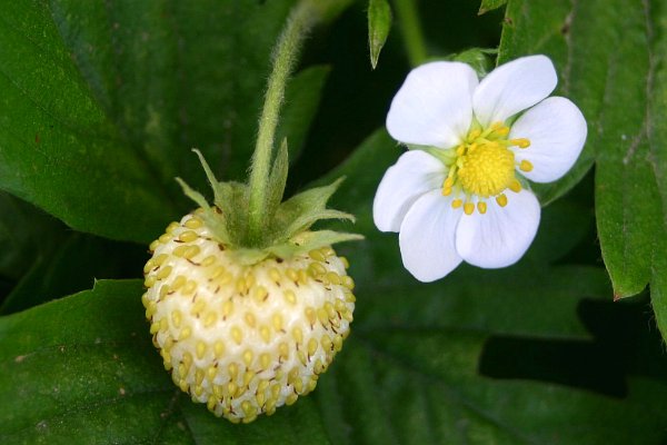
Query: Guess how far the strawberry flower at column 474, row 162 is from the lens.
Result: 9.3 centimetres
Query: Camera distance of the yellow flower center at column 484, row 168?
Result: 9.3 centimetres
Query: If I'm looking through this camera, how far away is the white strawberry at column 249, row 298?
Result: 8.7 centimetres
Query: Between the strawberry flower at column 474, row 162 and the green calyx at column 276, row 218, how far is it?
Result: 1.4 centimetres
